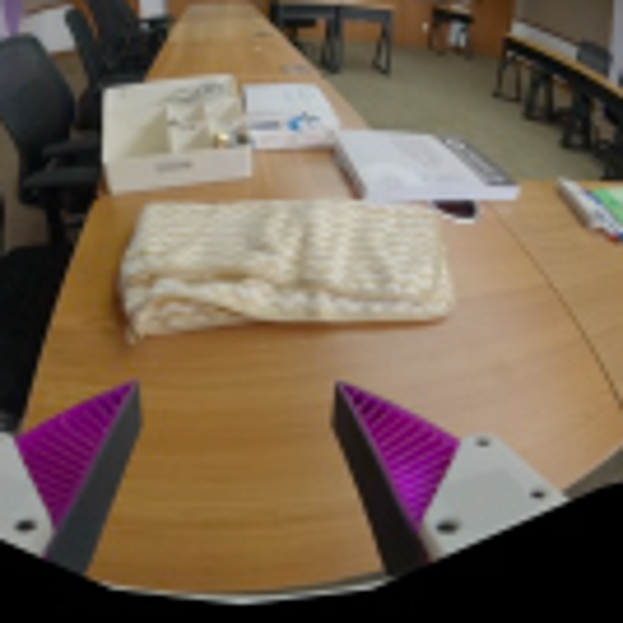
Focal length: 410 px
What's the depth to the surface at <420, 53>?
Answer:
Roughly 4.846 m.
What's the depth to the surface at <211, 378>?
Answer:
Roughly 0.341 m.
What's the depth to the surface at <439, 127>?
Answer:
Roughly 2.763 m.
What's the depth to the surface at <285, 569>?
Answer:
Roughly 0.239 m.
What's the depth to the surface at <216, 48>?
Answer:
Roughly 1.186 m.
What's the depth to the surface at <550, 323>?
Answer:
Roughly 0.424 m.
